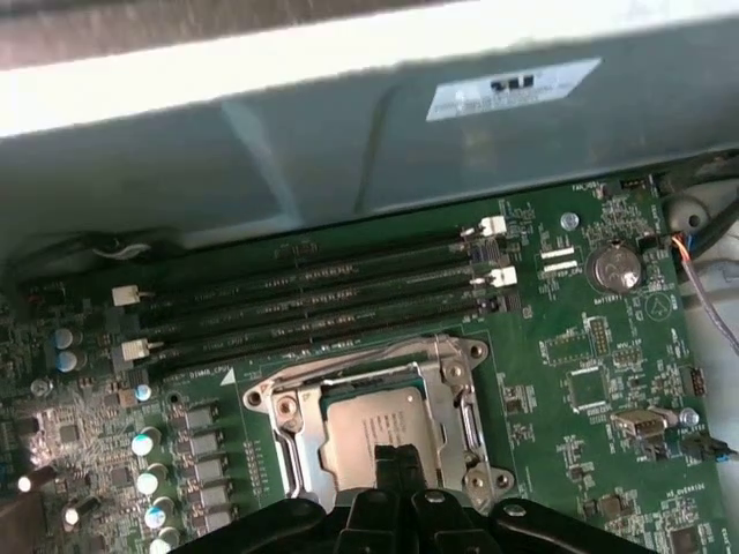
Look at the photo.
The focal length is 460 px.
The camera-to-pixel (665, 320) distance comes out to 20 centimeters.
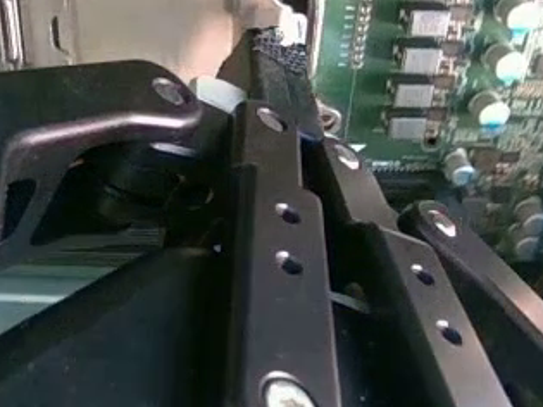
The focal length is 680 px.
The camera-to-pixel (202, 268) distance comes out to 9 centimeters.
